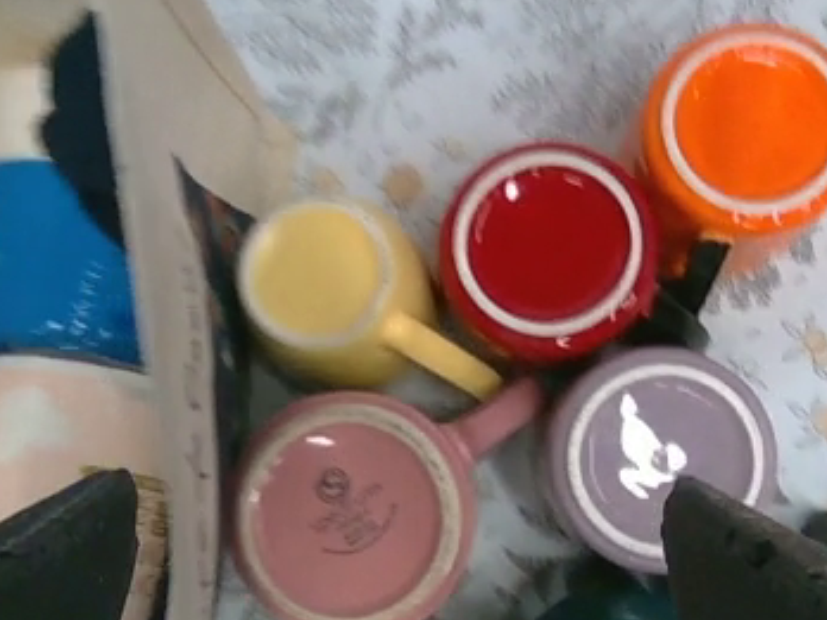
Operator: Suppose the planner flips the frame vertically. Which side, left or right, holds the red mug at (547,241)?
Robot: right
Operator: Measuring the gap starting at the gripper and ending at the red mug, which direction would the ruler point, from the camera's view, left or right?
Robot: right
